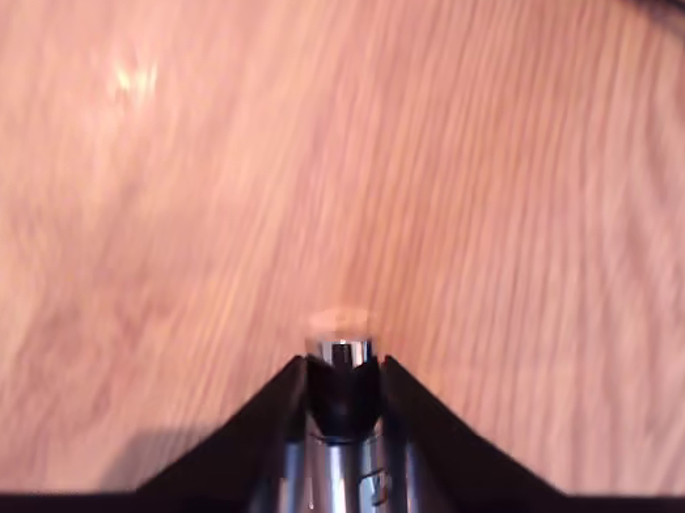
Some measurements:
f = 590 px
> Give an estimate of the distance between the surface at [229, 431] and the silver barrel at [334, 497]. Answer in cm. Just the number.
4.1
> Give an estimate of the distance between the surface at [22, 242] and the surface at [108, 121]. Answer in cm. Just the number.
3.4
> Give an estimate of the distance between the surface at [301, 76] and the surface at [406, 251]. Answer in cm. Just the number.
5.1
> Give an estimate of the distance between the surface at [325, 149] and the surface at [34, 280]. Answer in cm. Just the number.
7.4
> Is the silver barrel at [334, 497] less than 30 cm out from the lens? Reply YES or NO.
YES
